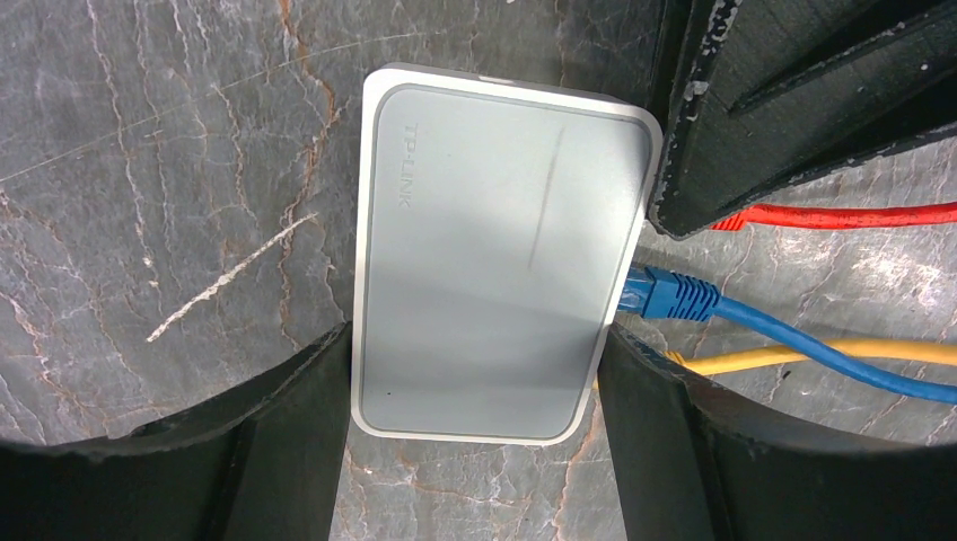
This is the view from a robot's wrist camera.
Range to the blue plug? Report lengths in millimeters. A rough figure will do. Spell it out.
one hundred thirty-nine millimetres
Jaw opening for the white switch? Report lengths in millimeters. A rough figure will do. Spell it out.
sixty-nine millimetres
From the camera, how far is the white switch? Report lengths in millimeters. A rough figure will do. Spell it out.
one hundred twenty-two millimetres
